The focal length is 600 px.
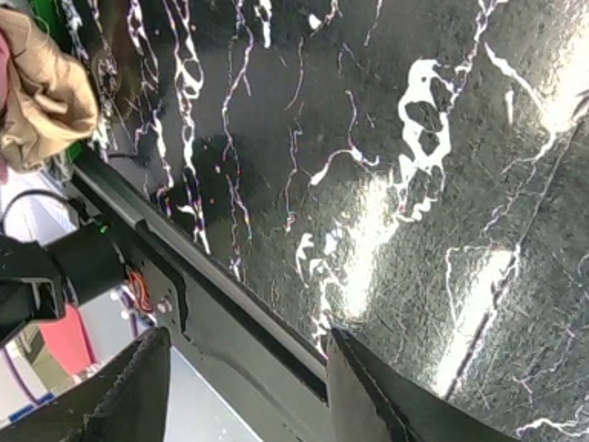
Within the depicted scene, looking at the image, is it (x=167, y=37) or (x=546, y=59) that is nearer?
(x=546, y=59)

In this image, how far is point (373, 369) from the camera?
0.113 meters

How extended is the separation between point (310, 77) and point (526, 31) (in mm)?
102

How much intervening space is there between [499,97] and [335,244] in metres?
0.124

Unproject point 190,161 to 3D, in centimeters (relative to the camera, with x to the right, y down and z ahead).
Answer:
(-6.7, -3.8, 38.5)

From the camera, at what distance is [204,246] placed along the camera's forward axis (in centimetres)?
42.5

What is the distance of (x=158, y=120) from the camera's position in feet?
1.292

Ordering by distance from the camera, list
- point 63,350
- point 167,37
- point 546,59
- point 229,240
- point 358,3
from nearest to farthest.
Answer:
point 546,59
point 358,3
point 167,37
point 229,240
point 63,350

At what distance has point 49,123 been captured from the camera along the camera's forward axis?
1.485 ft

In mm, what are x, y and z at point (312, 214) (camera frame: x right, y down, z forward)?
(9, -3, 312)

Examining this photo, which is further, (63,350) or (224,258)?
(63,350)

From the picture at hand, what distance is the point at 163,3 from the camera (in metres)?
0.331

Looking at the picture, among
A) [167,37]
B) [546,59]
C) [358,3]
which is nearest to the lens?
[546,59]

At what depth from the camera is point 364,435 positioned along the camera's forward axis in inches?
3.94

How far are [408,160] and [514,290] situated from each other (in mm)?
65

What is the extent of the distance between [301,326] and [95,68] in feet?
0.783

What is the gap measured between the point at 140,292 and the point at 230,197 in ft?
0.704

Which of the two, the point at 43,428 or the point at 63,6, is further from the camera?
the point at 63,6

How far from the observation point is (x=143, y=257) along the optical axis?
0.501m

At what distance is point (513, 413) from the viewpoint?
264 millimetres

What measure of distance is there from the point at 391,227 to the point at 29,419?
8.07 inches

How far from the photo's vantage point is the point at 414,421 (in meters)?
0.086

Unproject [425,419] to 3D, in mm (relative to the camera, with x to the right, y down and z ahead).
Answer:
(19, 29, 87)
